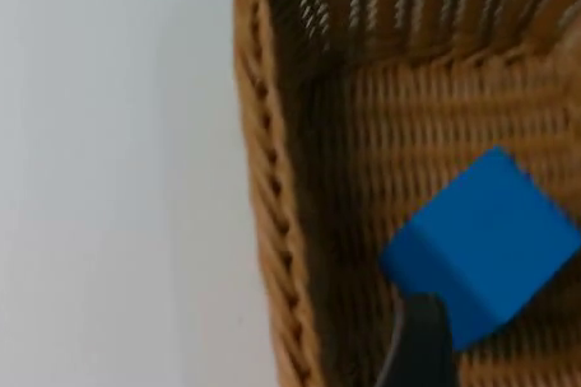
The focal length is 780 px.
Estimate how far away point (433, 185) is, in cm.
35.8
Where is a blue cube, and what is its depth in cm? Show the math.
Pixel: (491, 238)
Edges: (432, 200), (528, 300)
Size in the image = √((528 − 432)² + (300 − 200)²) = 139 px
Physical size ≈ 5.0 cm
Depth = focal length × physical size / size in the image = 780 × 5.0 / 139 = 28.1 cm
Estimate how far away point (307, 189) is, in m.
0.329
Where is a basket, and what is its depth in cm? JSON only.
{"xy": [399, 51], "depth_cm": 38.0}
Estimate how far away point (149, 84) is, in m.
0.361
